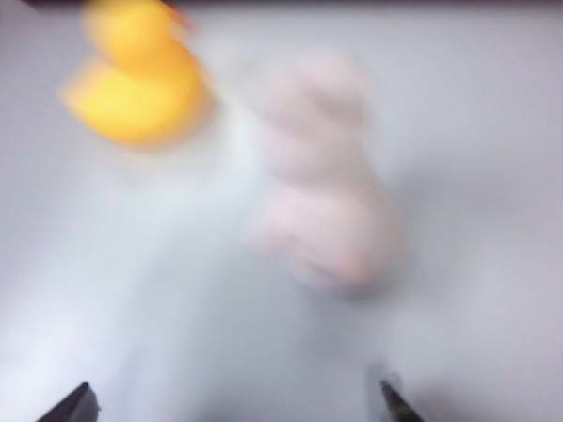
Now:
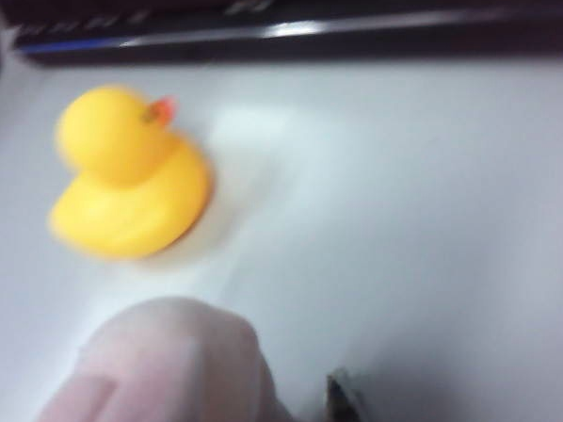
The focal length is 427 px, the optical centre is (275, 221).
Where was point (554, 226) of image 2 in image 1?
[439, 114]
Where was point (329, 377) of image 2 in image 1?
moved
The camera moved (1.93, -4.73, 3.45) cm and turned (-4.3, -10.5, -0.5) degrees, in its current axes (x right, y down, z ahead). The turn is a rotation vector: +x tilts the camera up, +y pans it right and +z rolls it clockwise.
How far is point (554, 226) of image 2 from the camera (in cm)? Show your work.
Same point in image 1: (439, 114)
Lens distortion: small
With the camera's turn undone = (439, 114) rotated by (4.3, 10.5, 0.5) degrees = (543, 69)
Shift in y = 69 − 226 = -157 px
Pixels from centre = 69 − 221 = -152 px
Depth = (focal length × move down − pixels from centre × move ahead) / shift = (427 × (-4.73) − (-152) × 3.45) / (-157) = (-2019.71 − (-524.4)) / (-157) = -1495.31 / (-157) = 9.5 cm
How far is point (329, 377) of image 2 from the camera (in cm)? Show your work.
Same point in image 1: it moved, so can't triangulate
Depth ≈ 10.1 cm
